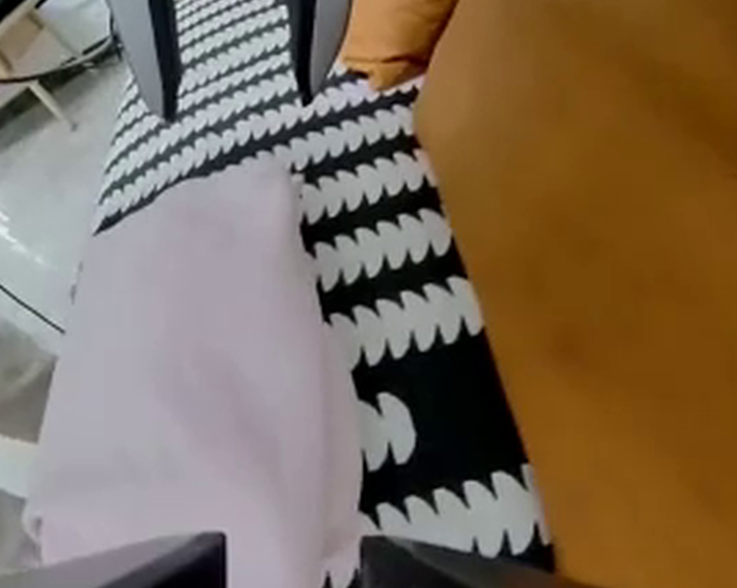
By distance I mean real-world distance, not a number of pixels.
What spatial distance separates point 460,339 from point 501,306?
2.6 cm

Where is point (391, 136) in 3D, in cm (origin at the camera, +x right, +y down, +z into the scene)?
(1.8, -11.1, 29.2)

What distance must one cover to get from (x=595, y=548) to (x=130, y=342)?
0.271 m

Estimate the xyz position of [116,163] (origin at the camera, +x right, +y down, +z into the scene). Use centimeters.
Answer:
(-25.9, -14.6, 38.3)

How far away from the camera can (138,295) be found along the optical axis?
256 mm

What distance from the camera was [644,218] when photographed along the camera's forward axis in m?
0.137

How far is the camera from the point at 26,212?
1007 mm

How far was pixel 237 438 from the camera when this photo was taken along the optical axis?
0.644 feet

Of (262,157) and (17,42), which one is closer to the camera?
(262,157)

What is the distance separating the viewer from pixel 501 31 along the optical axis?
0.653ft

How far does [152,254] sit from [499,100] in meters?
0.238

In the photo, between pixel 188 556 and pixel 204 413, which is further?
pixel 204 413

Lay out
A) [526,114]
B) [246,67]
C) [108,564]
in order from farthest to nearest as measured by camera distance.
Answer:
[246,67] > [526,114] > [108,564]

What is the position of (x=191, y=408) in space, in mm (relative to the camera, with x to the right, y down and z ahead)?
(-96, 62, 206)

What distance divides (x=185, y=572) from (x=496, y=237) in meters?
0.194

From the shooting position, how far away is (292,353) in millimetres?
215

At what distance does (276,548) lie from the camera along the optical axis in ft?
0.552

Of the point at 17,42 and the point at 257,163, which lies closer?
the point at 257,163

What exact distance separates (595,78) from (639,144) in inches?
1.36

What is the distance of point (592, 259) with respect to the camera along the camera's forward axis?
6.20 inches

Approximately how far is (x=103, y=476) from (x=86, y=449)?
0.025 m

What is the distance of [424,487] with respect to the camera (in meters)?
0.183

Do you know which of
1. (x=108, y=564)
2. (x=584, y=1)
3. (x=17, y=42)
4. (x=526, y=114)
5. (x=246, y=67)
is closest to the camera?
(x=108, y=564)
